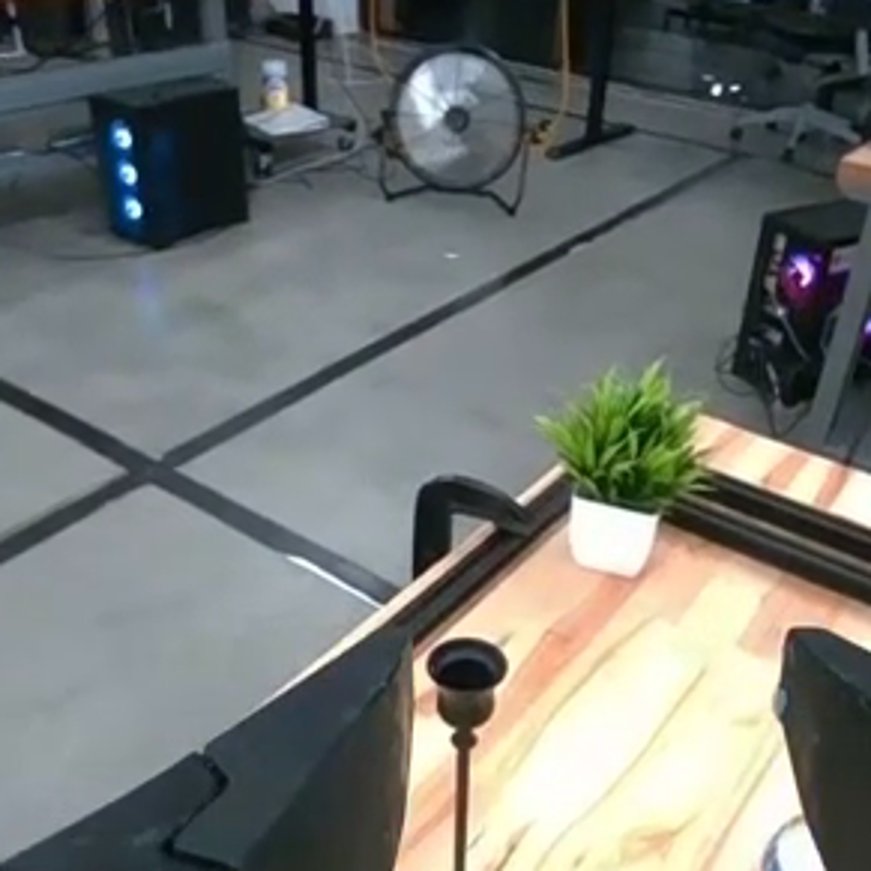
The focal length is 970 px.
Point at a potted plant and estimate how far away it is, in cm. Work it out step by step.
Location: (618, 432)
Edges: (573, 486), (698, 455)
Apparent size = sqrt((698 - 573)^2 + (486 - 455)^2) = 129 px
Physical size ≈ 9.9 cm
Depth = focal length * physical size / apparent size = 970 * 9.9 / 129 = 74.4 cm
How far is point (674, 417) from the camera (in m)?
0.738
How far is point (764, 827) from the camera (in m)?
0.608
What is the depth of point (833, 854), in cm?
9.3
